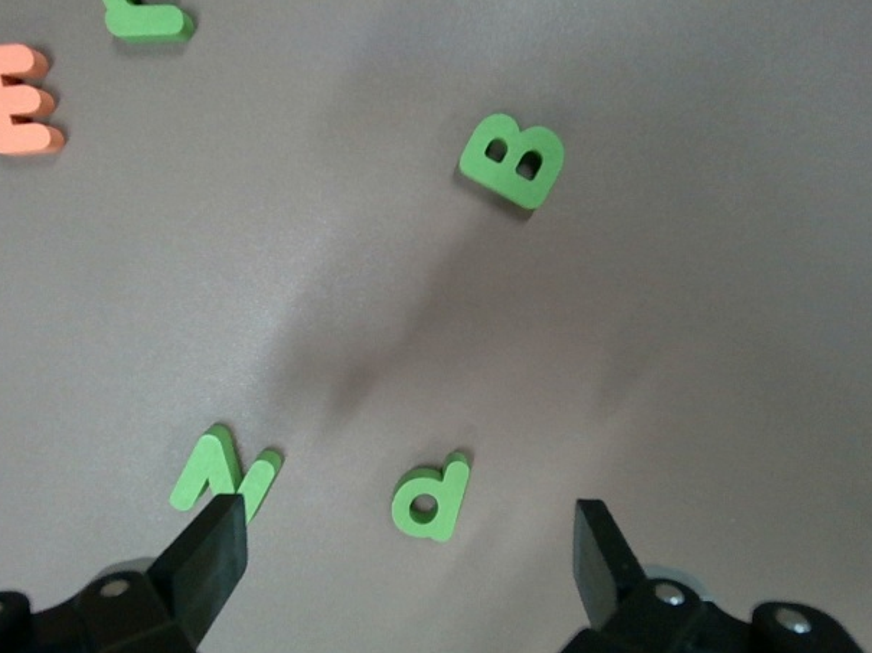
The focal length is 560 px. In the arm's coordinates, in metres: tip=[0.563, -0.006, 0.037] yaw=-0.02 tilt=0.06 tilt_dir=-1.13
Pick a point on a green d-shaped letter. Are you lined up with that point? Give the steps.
Green d-shaped letter: pixel (431, 498)
Spot straight below the gripper: (414, 472)
Error right in the picture ≈ 0.005 m
Error up in the picture ≈ -0.013 m
Picture right, in the arm's axes = (cos(yaw), sin(yaw)) = (cos(-0.02), sin(-0.02)) = (1.000, -0.020)
Picture up, in the arm's axes = (-sin(yaw), cos(yaw)) = (0.020, 1.000)
Move = error right * picture right + error up * picture up = 0.005 * (1.000, -0.020) + (-0.013) * (0.020, 1.000) = (0.005, -0.013) m
Goal = tip + move = (0.563, -0.006) + (0.005, -0.013) = (0.568, -0.019) m
Length of the move = sqrt(0.005^2 + (-0.013)^2) = 0.014 m
Lined up (within 0.02 m)? 0.014 < 0.02, so yes
